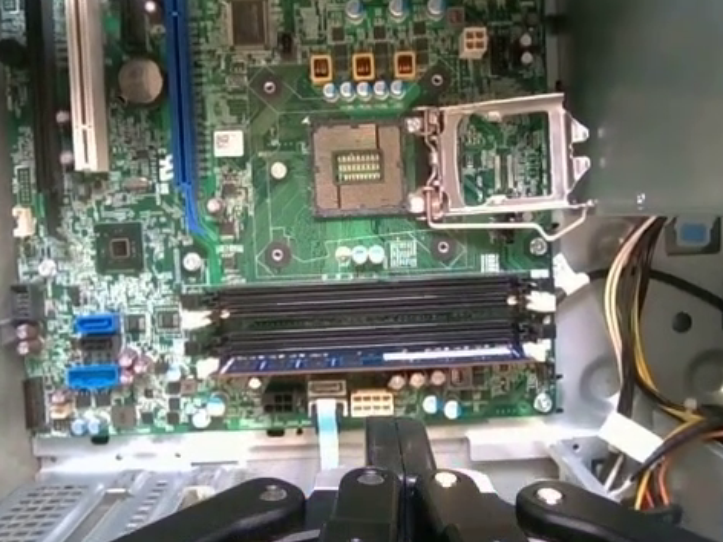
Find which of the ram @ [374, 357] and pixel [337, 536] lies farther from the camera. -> The ram @ [374, 357].
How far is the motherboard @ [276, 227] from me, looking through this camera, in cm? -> 27.4 centimeters.
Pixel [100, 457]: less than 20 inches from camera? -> Yep.
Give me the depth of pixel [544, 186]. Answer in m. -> 0.272 meters.
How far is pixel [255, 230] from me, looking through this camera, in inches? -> 10.8 inches.
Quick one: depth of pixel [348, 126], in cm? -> 26.9 centimeters.
